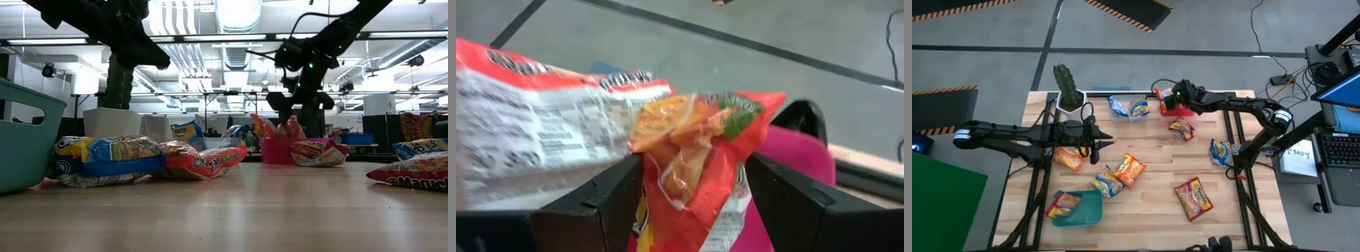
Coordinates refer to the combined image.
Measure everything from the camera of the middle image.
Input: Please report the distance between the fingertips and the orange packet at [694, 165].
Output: 1.1 centimetres
